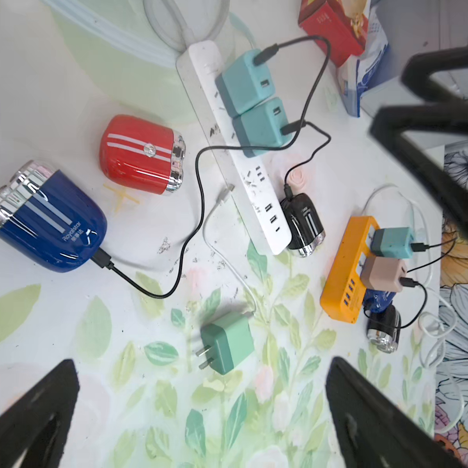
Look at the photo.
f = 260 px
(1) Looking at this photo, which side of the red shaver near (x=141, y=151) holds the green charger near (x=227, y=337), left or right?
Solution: Right.
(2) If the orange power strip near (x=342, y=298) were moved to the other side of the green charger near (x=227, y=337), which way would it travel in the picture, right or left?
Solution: Left.
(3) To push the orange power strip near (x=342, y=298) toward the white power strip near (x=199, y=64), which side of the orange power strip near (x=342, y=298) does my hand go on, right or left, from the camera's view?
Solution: Right.
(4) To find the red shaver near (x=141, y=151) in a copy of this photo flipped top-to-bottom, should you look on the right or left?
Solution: Left.
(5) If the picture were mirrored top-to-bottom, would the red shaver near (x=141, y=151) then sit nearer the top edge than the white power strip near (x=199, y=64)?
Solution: Yes.
